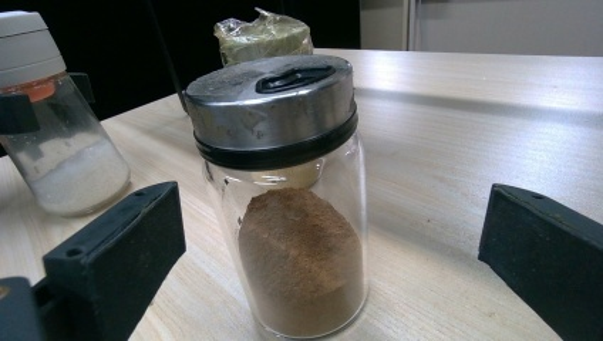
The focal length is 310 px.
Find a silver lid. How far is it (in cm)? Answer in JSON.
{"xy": [266, 103], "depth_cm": 7.9}
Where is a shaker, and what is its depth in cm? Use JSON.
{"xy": [61, 151], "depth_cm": 22.0}
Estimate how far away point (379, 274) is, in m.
0.158
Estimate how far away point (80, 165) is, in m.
0.228
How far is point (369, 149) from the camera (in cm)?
26.6
